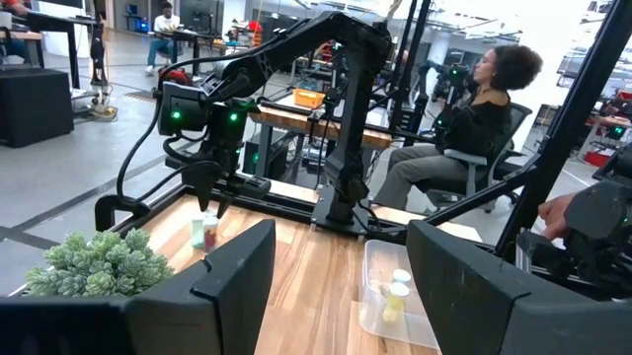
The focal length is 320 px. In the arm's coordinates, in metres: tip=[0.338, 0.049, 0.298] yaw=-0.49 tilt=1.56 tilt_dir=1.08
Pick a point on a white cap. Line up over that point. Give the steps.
White cap: at (398, 289)
Where the gripper would land: below the picture
Error right in the picture ≈ 0.146 m
Error up in the picture ≈ 0.281 m
Picture right, in the arm's axes = (cos(yaw), sin(yaw)) = (cos(-0.49), sin(-0.49)) = (0.882, -0.471)
Picture up, in the arm's axes = (-sin(yaw), cos(yaw)) = (0.471, 0.882)
Move = error right · picture right + error up · picture up = 0.146 · (0.882, -0.471) + 0.281 · (0.471, 0.882) = (0.261, 0.179) m
Target = tip + move = (0.338, 0.049) + (0.261, 0.179) = (0.599, 0.228) m
Distance to move = √(0.261² + 0.179²) = 0.316 m
Lined up before moving (within 0.02 m)? 0.316 ≥ 0.02, so no
